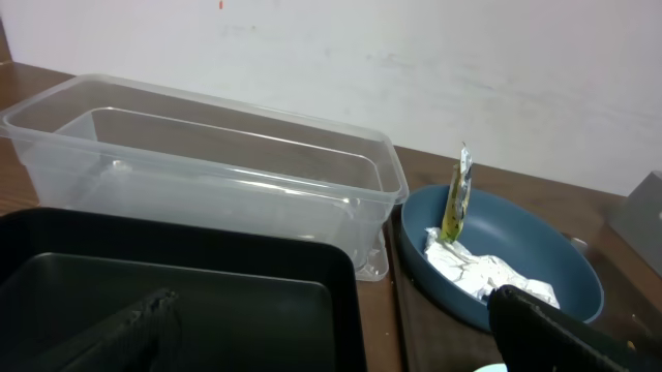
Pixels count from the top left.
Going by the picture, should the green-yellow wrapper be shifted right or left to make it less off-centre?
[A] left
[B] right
A
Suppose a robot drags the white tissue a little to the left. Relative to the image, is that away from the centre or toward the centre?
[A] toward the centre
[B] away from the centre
A
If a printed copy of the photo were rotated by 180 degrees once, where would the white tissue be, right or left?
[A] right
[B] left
B
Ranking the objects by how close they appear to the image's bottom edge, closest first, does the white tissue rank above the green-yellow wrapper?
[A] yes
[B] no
A
